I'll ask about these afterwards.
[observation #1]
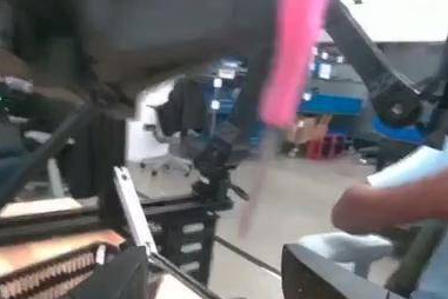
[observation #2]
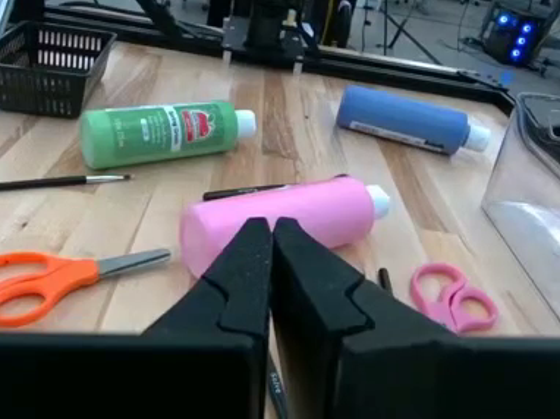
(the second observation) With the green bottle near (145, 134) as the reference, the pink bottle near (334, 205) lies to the right in the picture.
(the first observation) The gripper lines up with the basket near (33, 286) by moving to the left.
